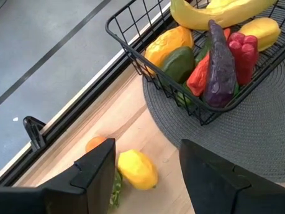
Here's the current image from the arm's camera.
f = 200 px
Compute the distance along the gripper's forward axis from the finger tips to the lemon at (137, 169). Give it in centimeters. about 14.4cm
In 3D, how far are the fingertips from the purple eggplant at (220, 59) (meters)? about 0.215m
